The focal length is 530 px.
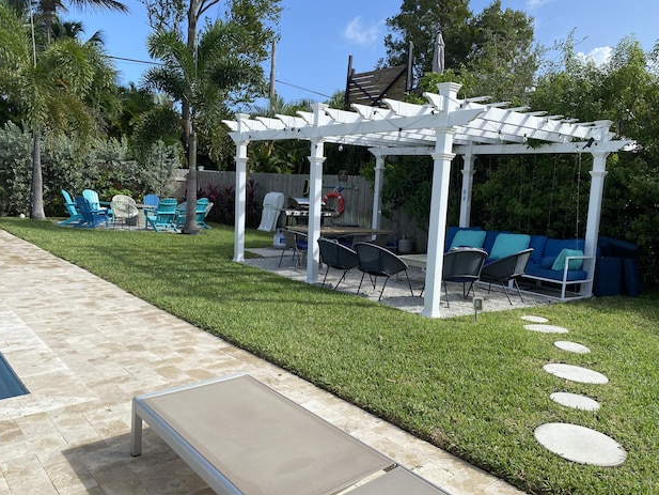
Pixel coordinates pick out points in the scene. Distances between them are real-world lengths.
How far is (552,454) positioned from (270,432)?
178 centimetres

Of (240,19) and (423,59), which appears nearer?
(240,19)

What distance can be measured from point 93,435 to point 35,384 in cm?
108

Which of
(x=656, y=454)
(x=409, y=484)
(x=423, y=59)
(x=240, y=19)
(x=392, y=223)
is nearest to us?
(x=409, y=484)

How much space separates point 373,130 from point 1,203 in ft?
47.2

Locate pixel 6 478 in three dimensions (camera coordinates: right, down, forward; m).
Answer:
(-1.68, 1.20, 2.75)

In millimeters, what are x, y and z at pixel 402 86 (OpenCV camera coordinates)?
(2154, -4787, 15766)

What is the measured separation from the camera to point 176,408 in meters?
2.83

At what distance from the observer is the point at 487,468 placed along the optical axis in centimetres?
309

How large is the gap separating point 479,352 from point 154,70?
38.1 ft

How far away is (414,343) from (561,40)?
961 centimetres

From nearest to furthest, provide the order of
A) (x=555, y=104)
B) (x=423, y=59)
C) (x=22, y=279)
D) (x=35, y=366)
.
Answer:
(x=35, y=366)
(x=22, y=279)
(x=555, y=104)
(x=423, y=59)

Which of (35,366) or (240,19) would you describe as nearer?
(35,366)

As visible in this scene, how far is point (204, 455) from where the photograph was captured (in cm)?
237

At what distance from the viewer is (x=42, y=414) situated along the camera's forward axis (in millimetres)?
3528

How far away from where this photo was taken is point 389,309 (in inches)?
271

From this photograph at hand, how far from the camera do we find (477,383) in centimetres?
433

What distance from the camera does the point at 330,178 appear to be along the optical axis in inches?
610

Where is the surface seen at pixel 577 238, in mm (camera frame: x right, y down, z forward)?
(4216, -146, 9053)

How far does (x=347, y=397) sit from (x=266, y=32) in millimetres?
18302

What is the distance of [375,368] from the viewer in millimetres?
4587

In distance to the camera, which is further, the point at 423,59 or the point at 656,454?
the point at 423,59

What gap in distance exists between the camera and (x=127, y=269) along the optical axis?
8826 millimetres
